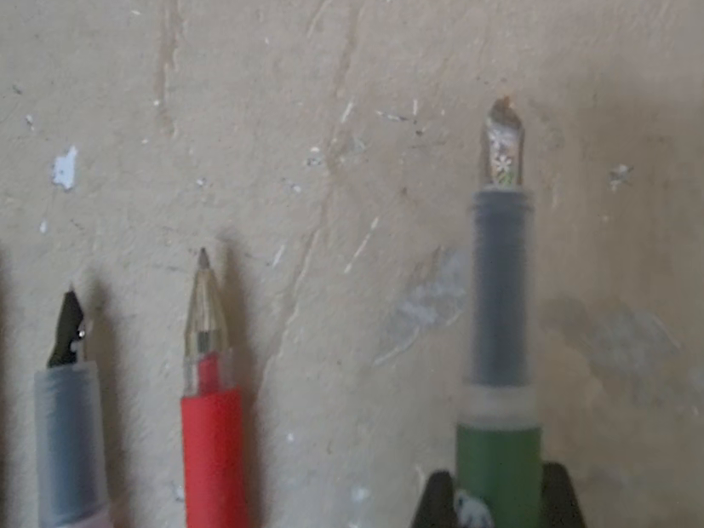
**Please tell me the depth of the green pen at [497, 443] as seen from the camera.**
~3.0 inches

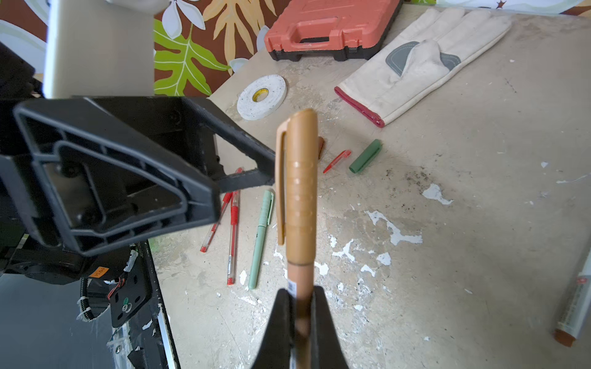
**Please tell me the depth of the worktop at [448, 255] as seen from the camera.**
~8.7 inches

